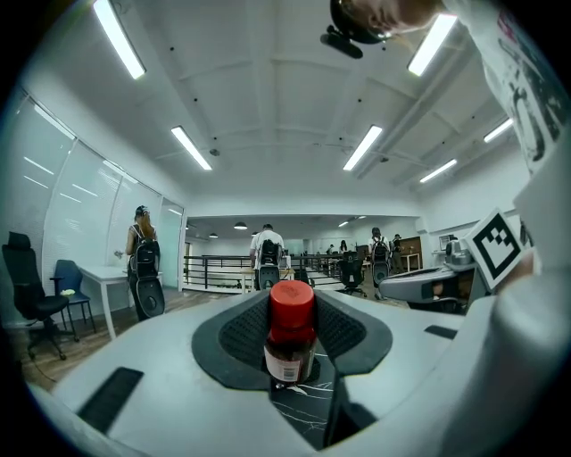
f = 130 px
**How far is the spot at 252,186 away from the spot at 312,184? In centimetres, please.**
approximately 174.2 centimetres

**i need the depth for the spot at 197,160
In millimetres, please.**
approximately 2152 millimetres

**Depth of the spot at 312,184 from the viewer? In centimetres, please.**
approximately 383.7 centimetres

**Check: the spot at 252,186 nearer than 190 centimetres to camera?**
no

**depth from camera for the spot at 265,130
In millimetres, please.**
approximately 2595 millimetres

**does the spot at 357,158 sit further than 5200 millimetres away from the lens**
no

